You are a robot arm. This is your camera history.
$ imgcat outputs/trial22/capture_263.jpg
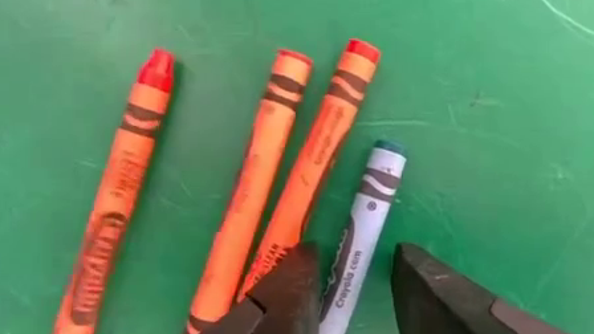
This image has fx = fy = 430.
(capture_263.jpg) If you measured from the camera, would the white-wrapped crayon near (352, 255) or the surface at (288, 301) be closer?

The surface at (288, 301) is the nearer one.

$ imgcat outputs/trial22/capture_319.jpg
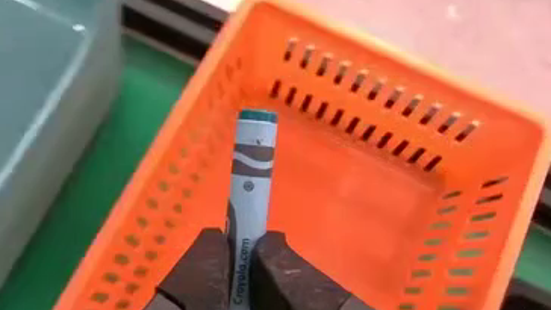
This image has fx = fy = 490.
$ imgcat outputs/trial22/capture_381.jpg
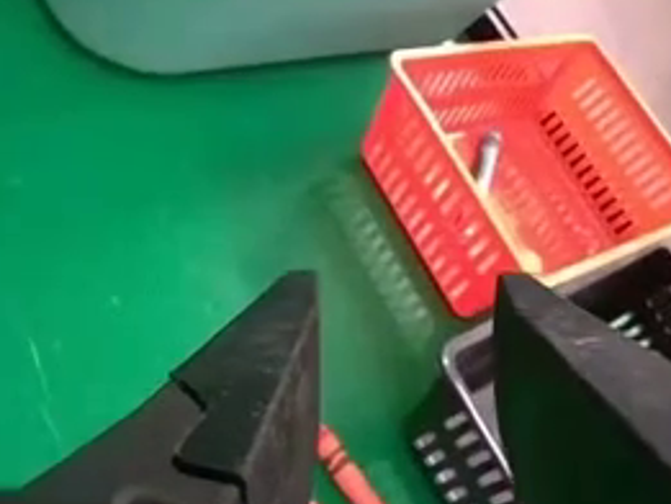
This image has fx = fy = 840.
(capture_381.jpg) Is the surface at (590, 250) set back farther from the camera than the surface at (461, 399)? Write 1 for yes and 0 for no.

1

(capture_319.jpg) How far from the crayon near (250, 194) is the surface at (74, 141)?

roughly 10.2 centimeters

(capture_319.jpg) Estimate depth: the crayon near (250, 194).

Around 10.0 centimeters.

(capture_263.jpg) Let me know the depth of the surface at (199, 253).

Approximately 10.8 centimeters.

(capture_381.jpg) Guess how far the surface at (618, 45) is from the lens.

Depth: 242.8 centimeters.

